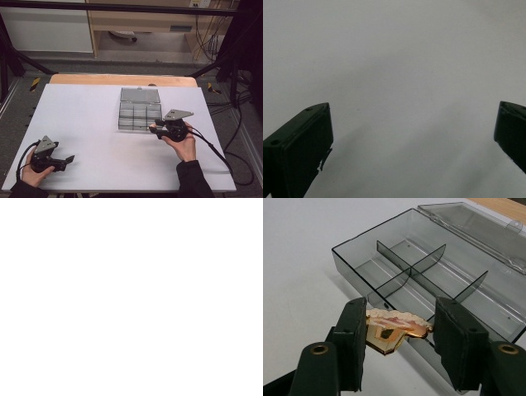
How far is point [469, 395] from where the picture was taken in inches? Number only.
7.1
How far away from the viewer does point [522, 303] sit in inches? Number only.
9.0
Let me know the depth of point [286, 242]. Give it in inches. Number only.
11.5
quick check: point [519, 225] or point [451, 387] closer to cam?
point [451, 387]
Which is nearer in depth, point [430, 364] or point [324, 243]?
point [430, 364]
